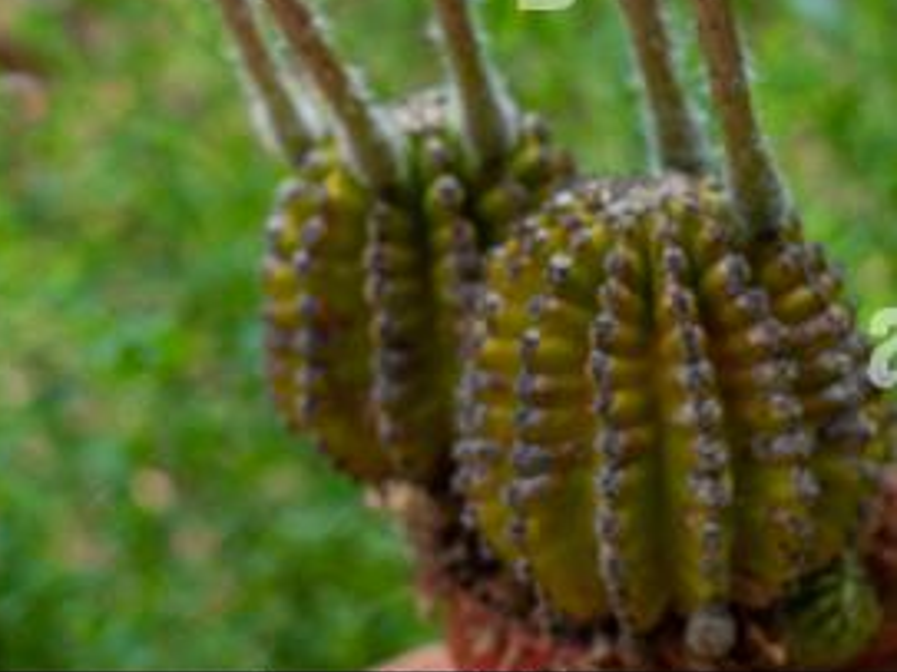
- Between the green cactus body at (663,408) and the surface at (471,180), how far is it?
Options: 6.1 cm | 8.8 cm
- 8.8 cm
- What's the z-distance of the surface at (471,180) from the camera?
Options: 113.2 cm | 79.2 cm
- 79.2 cm
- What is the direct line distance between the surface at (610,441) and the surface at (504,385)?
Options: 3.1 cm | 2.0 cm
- 3.1 cm
